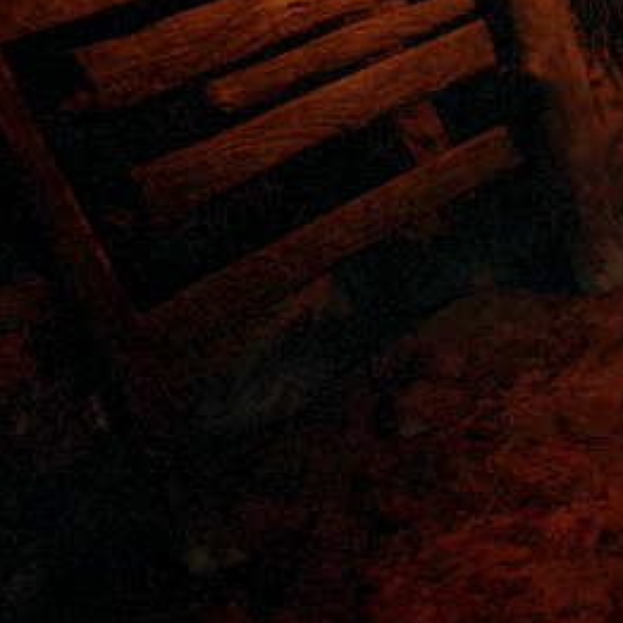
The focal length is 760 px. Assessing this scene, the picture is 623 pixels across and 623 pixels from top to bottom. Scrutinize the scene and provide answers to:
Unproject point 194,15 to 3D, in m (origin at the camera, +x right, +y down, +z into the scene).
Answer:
(-0.47, -1.21, 3.04)

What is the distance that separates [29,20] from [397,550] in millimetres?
2327

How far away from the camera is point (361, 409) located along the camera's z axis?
4017 mm

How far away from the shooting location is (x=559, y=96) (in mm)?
3754

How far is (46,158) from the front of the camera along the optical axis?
2.64m

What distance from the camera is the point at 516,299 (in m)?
4.44

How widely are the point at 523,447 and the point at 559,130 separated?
1703 mm

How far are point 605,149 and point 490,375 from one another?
4.36ft

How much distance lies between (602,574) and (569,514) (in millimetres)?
281

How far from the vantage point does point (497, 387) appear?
12.3ft

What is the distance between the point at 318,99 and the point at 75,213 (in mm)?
1242

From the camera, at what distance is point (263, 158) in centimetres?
328

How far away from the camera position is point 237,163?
322 cm

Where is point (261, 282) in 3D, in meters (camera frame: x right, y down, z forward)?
(-0.21, -0.13, 3.34)

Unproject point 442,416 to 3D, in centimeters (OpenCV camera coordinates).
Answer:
(61, 47, 354)

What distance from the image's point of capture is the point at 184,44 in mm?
3035

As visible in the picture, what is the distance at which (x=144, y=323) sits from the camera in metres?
3.10
